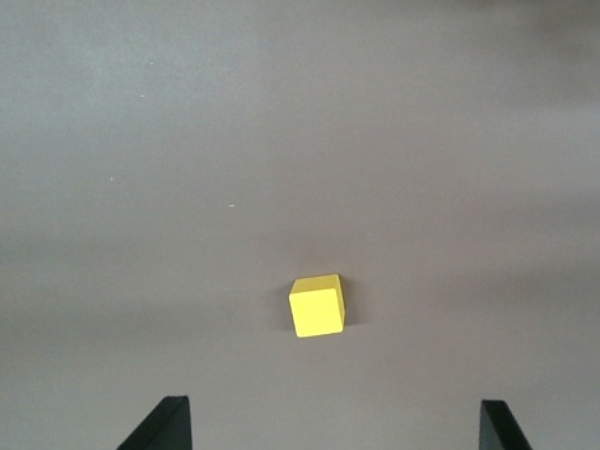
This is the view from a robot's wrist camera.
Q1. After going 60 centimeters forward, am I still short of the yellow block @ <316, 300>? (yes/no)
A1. no

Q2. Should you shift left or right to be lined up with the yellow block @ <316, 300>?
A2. left

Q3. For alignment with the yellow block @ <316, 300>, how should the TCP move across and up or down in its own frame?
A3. 4.2 centimeters to the left and 4.6 centimeters down

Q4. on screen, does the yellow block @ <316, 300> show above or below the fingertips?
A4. above

